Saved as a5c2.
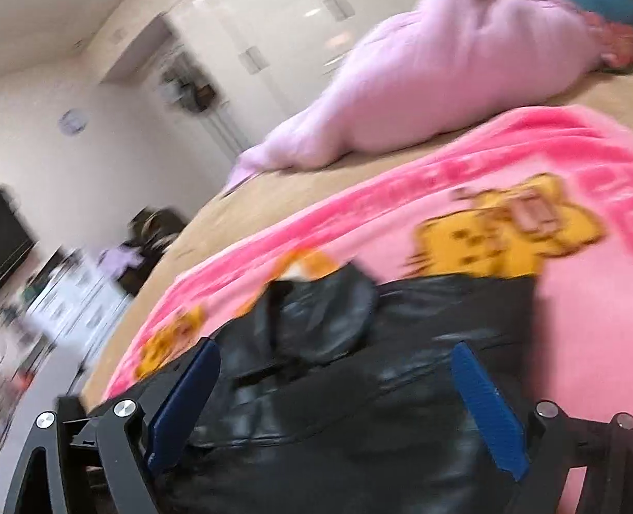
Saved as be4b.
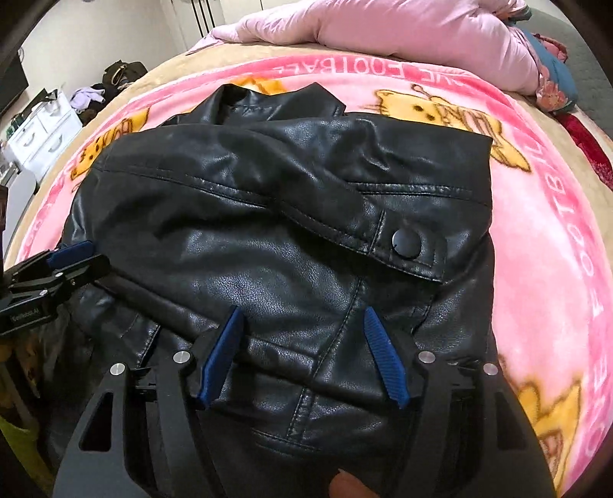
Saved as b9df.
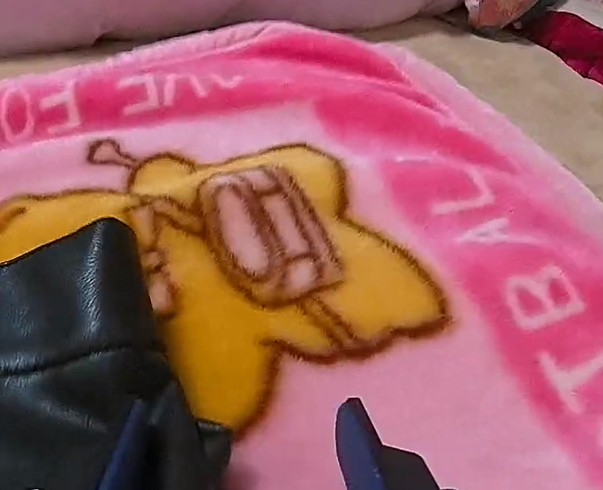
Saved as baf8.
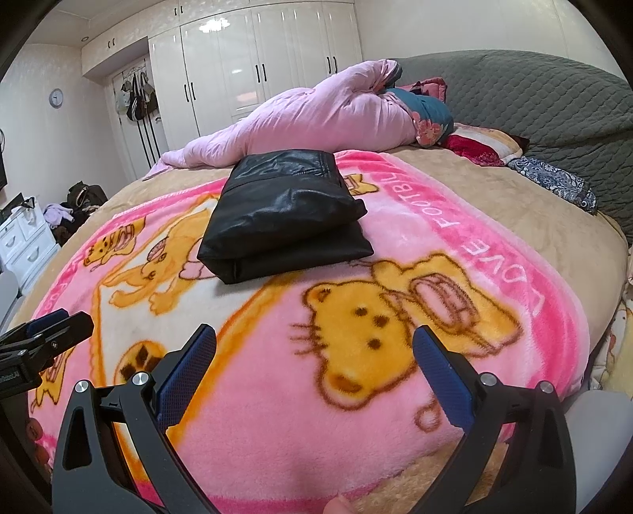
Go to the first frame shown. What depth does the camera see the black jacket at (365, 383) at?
I'd say 21.5 centimetres.

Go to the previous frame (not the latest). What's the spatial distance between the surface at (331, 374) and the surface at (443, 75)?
Estimated: 32.3 centimetres.

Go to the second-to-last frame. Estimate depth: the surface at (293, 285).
I'd say 19.5 centimetres.

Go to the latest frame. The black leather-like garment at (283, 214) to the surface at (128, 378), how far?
~27.0 centimetres

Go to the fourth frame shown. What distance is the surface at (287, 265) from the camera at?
Maybe 31.0 centimetres.

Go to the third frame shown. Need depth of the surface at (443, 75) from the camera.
Around 39.4 centimetres.

